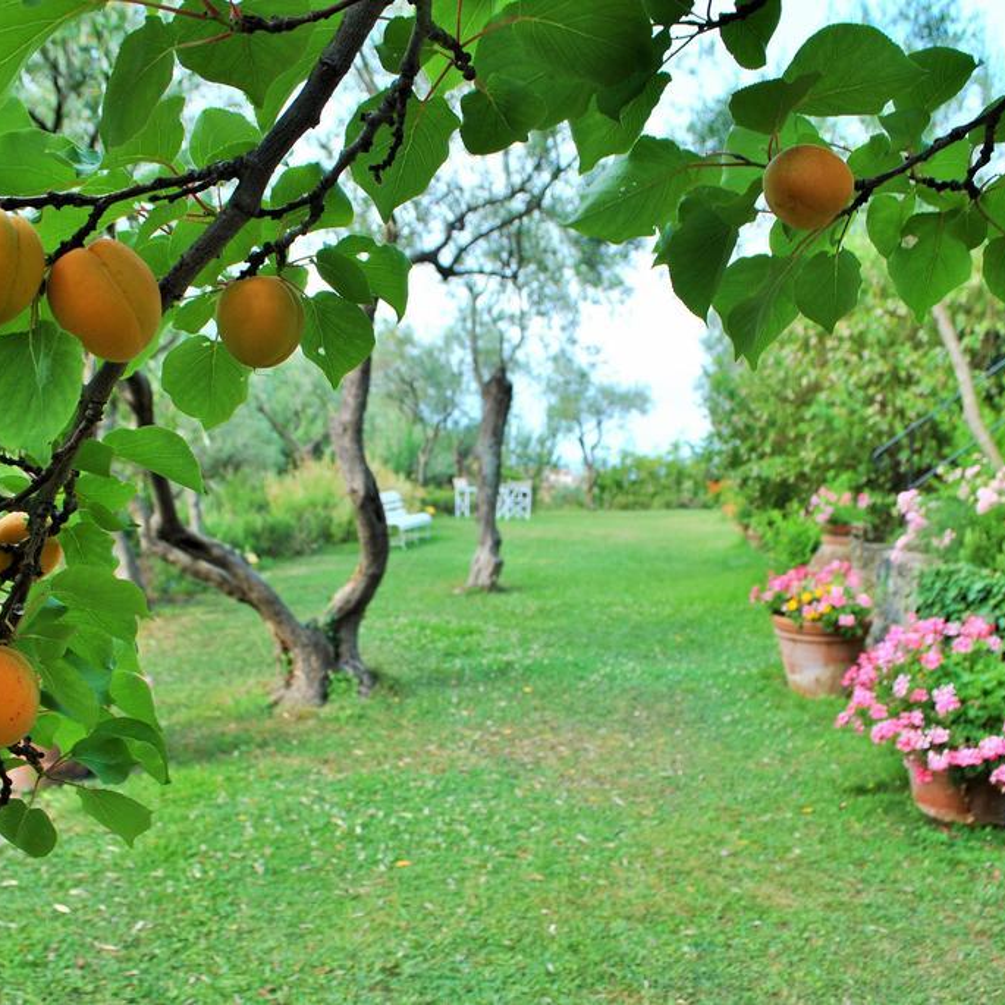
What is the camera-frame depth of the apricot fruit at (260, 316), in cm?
76.3
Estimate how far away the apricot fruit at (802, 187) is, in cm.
75.4
